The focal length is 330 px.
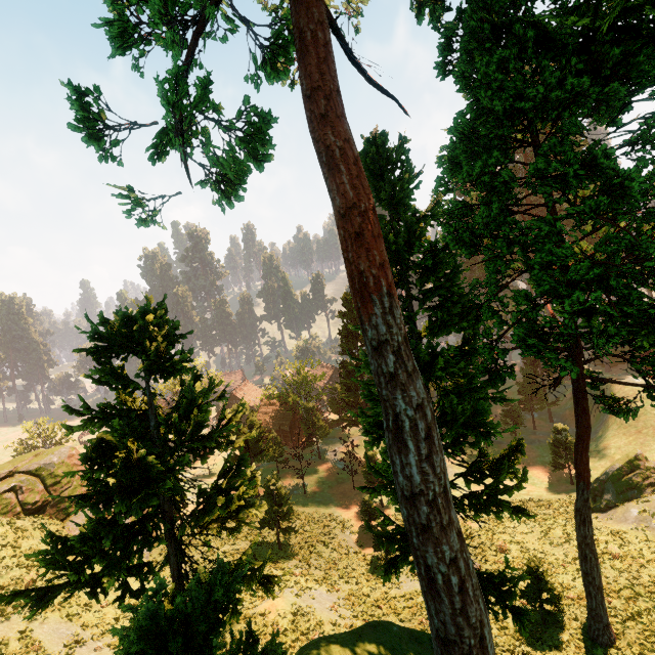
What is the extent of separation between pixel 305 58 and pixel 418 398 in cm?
965

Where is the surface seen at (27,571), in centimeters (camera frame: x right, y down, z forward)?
(-1776, 1443, 1936)

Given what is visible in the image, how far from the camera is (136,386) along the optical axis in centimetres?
1447

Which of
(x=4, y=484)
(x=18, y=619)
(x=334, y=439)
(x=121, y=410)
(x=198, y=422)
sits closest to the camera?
(x=198, y=422)

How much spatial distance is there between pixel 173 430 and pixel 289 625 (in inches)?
525

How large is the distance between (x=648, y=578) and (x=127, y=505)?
26179mm

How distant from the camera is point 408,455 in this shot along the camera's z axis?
769cm

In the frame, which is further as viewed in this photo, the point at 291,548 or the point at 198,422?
the point at 291,548

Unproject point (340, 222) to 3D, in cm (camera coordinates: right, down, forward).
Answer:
(34, -276, 862)

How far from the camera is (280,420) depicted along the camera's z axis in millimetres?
56438

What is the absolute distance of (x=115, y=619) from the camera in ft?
65.4

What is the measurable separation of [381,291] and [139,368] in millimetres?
9665

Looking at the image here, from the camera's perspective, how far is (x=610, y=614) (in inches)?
648

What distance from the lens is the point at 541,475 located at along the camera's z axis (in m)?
35.5

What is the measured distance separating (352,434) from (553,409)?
1224 inches

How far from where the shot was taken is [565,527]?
2400cm

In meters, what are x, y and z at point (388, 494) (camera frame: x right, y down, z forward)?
(2.73, 7.50, 14.68)

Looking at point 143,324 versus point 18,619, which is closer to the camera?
point 143,324

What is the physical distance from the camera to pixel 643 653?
1439 cm

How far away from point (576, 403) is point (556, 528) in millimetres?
15660

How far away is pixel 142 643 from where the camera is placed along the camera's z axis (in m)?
3.97

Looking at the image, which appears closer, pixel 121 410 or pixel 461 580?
pixel 461 580

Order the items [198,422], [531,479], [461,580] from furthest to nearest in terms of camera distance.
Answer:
1. [531,479]
2. [198,422]
3. [461,580]
